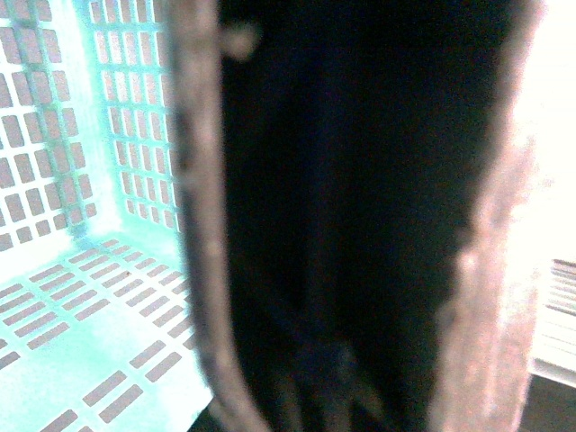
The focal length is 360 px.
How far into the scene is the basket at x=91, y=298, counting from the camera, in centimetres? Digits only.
25.8
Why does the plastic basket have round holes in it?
The holes in the basket are actually rectangular slots, not round.
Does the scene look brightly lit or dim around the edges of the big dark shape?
It looks very brightly lit, with parts of the background washed out to white.
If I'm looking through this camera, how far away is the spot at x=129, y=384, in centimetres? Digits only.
20.5
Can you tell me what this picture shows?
A large, blurry dark object with pale brownish edges fills the middle of the view, with a pale turquoise slotted plastic basket on the left and a bright, washed-out background on the right.
